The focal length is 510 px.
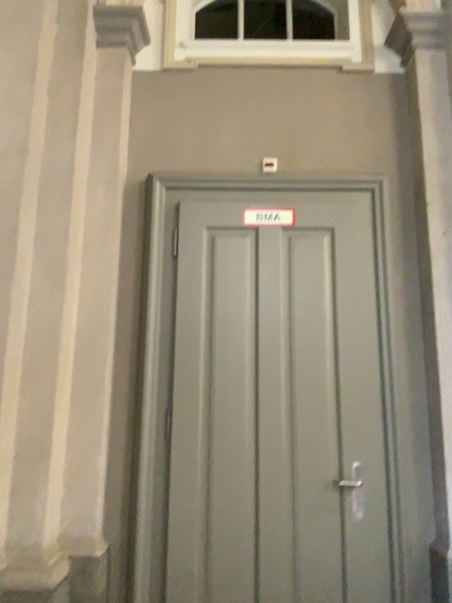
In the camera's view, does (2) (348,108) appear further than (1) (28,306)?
Yes

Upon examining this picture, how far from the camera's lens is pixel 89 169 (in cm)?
282

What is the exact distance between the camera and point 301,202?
290 cm

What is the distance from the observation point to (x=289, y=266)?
9.25ft

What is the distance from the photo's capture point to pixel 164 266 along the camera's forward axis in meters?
2.82

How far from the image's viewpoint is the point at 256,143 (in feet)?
10.2

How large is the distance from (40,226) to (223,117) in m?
1.32

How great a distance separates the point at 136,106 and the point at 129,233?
2.76 ft

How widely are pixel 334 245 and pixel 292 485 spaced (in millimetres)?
1315

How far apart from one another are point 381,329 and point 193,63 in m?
2.02

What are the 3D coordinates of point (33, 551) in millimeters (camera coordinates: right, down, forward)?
(-874, 1132, 2277)

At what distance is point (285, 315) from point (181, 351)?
1.95ft

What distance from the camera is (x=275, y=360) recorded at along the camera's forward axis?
8.87 ft

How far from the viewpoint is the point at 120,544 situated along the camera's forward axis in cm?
258

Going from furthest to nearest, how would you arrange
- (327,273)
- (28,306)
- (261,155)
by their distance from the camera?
1. (261,155)
2. (327,273)
3. (28,306)

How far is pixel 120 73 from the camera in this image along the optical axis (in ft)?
9.92

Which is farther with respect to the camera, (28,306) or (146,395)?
(146,395)

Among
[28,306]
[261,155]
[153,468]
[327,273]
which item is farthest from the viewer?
[261,155]

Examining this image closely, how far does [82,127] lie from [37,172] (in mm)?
388

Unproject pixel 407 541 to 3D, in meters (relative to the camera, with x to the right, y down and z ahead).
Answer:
(0.93, 1.25, 2.61)

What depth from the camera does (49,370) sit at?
2.47 meters

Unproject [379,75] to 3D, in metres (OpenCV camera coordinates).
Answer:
(0.97, -1.42, 3.21)

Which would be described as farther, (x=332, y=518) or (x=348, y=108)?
(x=348, y=108)
